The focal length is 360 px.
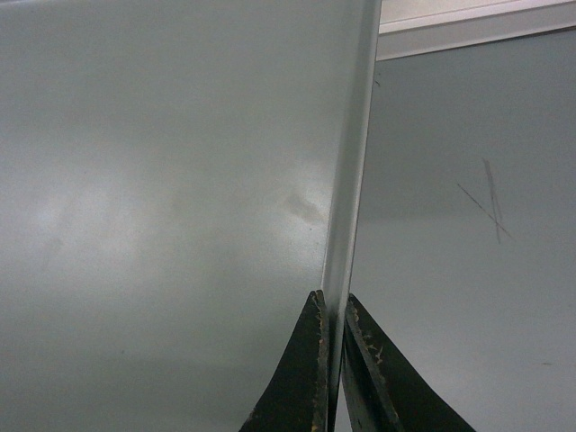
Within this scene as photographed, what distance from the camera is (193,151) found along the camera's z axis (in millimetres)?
134

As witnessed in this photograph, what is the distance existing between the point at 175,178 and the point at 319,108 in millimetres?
58

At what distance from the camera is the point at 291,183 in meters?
0.120

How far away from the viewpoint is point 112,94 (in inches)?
6.03

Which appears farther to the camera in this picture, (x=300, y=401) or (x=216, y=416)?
(x=216, y=416)

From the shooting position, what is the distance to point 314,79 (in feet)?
0.439

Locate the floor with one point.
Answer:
[459,251]

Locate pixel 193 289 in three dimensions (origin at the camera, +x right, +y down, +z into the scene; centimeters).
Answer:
(-3.3, 2.2, 11.7)

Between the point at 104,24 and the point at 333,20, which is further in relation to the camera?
the point at 104,24

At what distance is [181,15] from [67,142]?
76 millimetres

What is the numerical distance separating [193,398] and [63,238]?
76 mm

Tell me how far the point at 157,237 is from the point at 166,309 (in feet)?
0.082

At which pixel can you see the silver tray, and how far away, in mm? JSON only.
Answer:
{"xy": [163, 180], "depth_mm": 131}

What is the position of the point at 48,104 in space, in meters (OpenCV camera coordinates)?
(-0.109, -0.052, 0.158)

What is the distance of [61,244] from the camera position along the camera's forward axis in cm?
13.0

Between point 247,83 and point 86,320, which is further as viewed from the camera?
point 247,83

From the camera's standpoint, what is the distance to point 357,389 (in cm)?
7.7

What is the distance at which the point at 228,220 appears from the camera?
12.1 centimetres

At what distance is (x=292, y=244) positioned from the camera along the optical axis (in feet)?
0.370
